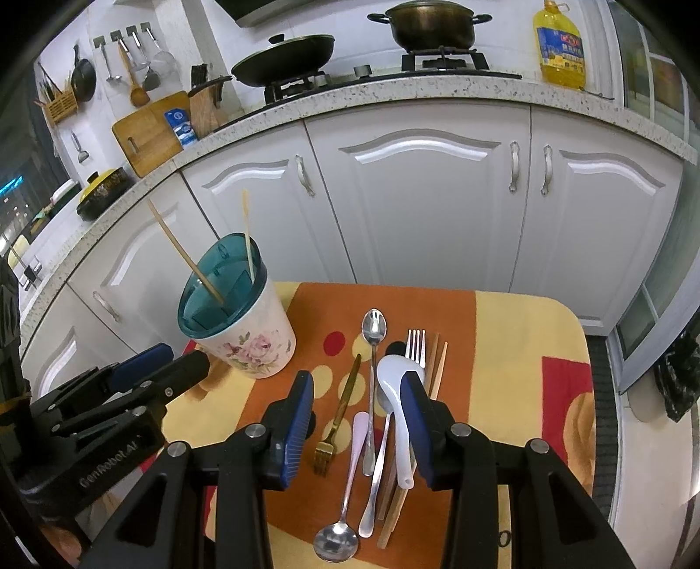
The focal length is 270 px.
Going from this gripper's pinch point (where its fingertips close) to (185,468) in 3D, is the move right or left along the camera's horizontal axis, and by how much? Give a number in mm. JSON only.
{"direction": "left", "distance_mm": 48}

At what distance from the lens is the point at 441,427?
0.080 meters

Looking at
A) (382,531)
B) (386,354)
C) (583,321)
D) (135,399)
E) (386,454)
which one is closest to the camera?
(135,399)

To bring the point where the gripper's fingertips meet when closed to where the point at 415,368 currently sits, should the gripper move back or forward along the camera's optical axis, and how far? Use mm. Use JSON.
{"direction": "forward", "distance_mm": 141}

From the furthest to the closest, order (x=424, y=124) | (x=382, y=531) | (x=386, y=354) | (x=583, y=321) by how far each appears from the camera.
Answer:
(x=583, y=321) → (x=424, y=124) → (x=386, y=354) → (x=382, y=531)

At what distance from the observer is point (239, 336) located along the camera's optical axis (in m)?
0.249

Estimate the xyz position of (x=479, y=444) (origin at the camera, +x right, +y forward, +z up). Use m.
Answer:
(0.039, 0.068, -0.041)

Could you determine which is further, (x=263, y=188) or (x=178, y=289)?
(x=178, y=289)

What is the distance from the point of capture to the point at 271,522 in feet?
0.671

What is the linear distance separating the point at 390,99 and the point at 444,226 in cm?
30.5

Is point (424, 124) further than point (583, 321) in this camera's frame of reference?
No

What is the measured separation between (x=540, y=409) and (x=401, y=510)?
0.171m

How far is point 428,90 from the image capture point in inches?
12.79

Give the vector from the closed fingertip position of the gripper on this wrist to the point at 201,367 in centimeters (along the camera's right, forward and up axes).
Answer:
(-9.3, 1.4, 0.2)

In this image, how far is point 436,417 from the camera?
86 mm

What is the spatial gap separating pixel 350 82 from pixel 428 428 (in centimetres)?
59.6

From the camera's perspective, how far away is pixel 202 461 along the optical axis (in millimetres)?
62

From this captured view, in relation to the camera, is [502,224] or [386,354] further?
[502,224]

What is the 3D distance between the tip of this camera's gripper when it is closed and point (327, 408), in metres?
0.171

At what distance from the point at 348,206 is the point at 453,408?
0.509 metres

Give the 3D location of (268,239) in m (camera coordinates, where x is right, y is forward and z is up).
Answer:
(-0.256, 0.771, 0.216)

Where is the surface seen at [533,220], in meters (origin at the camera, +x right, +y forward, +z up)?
(0.392, 0.465, 0.196)

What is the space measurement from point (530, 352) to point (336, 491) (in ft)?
0.841

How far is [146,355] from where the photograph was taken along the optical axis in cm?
14.8

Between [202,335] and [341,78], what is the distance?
95.0 cm

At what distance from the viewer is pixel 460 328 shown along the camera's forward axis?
305 millimetres

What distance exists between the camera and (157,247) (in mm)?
601
